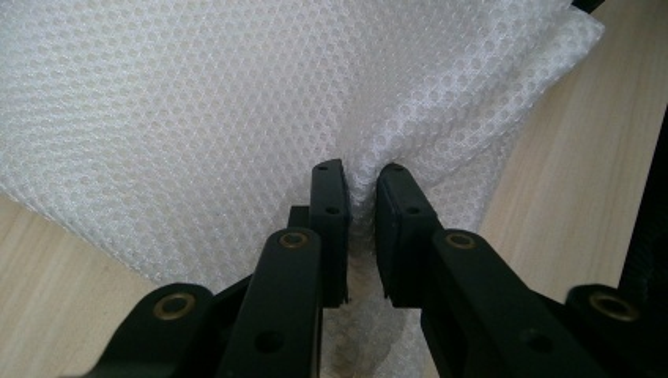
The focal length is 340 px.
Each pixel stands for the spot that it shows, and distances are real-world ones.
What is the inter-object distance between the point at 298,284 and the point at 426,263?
0.03 meters

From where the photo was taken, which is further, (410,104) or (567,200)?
(567,200)

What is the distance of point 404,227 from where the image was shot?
0.08 metres

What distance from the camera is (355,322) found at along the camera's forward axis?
103mm

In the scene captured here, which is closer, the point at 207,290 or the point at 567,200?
the point at 207,290

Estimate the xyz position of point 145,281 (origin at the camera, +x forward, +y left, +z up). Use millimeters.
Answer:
(129, 71, -35)

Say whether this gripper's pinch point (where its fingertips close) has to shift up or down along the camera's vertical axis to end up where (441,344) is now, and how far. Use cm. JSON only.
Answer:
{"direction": "down", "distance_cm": 3.0}

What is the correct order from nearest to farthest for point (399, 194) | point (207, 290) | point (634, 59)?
point (207, 290)
point (399, 194)
point (634, 59)

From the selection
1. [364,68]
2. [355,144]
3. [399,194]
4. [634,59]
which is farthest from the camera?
[634,59]

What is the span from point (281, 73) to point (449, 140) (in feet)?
0.23

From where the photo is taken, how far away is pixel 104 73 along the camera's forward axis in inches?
4.88

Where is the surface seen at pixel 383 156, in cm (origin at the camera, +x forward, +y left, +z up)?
(10.4, -1.5, 1.0)

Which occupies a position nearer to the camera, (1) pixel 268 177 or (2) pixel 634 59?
(1) pixel 268 177

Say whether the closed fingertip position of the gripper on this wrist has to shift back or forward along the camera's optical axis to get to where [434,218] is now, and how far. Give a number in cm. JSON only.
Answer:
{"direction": "back", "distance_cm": 3.3}

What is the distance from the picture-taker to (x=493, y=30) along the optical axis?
9.9 cm

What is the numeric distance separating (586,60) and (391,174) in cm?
12.5

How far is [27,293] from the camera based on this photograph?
127mm

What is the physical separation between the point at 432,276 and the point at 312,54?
100 mm

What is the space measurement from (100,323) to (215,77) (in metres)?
0.10

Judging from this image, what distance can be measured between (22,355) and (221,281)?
0.08 meters

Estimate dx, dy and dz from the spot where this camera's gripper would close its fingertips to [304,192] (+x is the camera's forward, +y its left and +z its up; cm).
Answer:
(1.2, 2.0, 0.1)

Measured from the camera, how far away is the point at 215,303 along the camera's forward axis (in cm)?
6.3

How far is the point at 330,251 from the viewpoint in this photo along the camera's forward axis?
0.08m

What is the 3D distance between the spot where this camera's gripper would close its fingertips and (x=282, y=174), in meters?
0.03

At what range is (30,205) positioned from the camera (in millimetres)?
105

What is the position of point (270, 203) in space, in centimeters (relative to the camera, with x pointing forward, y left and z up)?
(12.0, 2.2, -0.5)

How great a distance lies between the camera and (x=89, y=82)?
0.402ft
